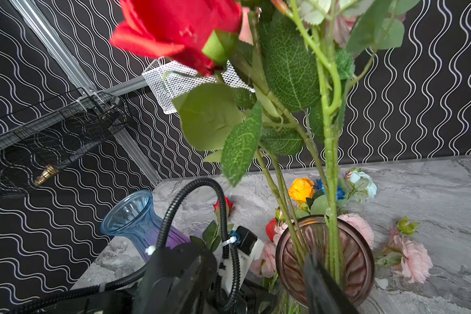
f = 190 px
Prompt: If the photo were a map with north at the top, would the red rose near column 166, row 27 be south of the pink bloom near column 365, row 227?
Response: no

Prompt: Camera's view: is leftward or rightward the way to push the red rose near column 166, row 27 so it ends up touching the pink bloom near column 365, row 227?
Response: rightward

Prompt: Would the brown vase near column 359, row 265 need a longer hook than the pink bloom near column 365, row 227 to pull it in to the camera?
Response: no

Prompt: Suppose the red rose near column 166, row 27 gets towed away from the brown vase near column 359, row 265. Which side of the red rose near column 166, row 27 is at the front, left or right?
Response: left

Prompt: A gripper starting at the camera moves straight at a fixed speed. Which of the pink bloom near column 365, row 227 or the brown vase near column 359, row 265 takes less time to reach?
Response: the brown vase

